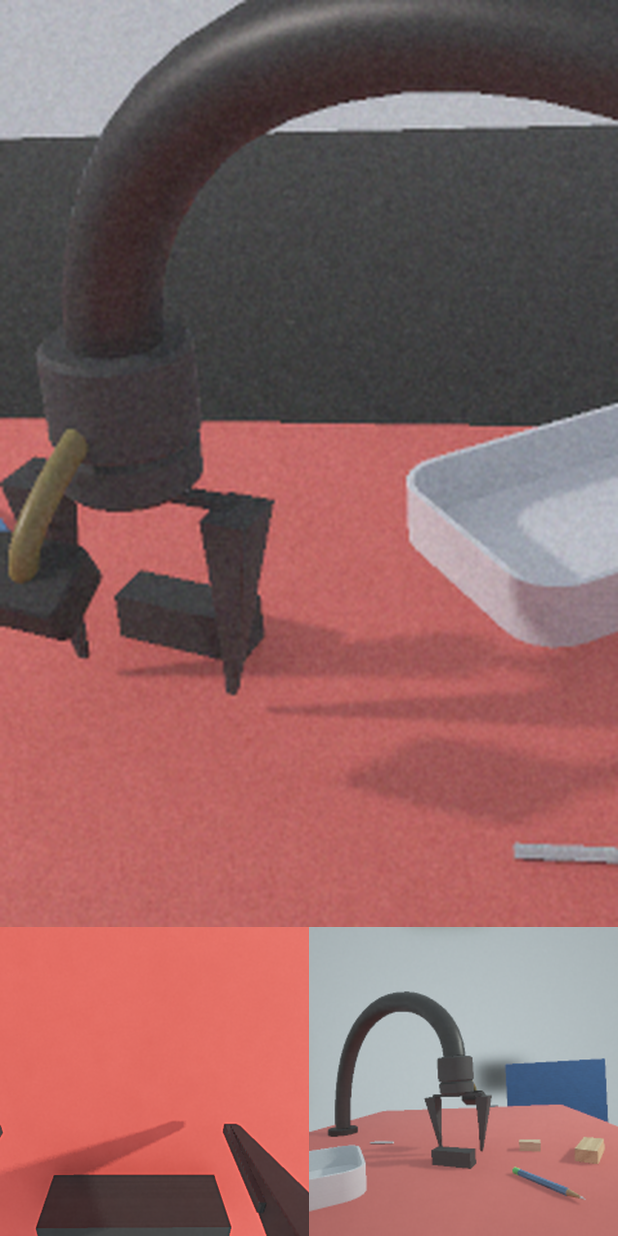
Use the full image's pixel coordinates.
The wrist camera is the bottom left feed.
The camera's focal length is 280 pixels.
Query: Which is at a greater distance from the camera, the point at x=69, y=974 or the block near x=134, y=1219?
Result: the block near x=134, y=1219
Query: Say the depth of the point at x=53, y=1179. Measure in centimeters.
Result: around 13.2cm
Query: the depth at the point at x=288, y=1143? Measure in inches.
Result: around 5.2in
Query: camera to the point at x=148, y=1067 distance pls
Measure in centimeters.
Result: around 11.1cm
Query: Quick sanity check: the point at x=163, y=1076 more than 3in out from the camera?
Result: yes
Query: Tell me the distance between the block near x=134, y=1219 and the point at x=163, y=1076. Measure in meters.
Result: around 0.060m
